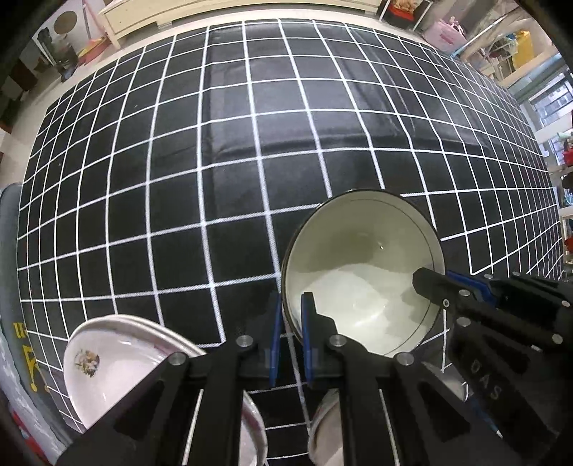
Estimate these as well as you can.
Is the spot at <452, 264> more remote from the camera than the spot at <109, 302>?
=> yes
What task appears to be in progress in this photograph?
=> The gripper appears to be handling a round, off-white cup or bowl above a table.
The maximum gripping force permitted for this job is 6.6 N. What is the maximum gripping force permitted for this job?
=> The maximum permitted gripping force is 6.6 N.
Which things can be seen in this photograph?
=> The view includes a black gripper, a round off-white cup or bowl, a pale oval dish, another partly hidden pale object, a black surface with white grid lines, and assorted background items.
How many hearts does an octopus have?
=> An octopus has three hearts.
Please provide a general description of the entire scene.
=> A black gripper is positioned at a round, off-white vessel over a black surface patterned with white grid lines. A pale oval dish with a small decorative motif lies at the lower left, and another pale object is partly hidden beneath the gripper. Various household items are visible around the edges of the background.
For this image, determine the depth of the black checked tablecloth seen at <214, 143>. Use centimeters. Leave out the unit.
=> 16.6
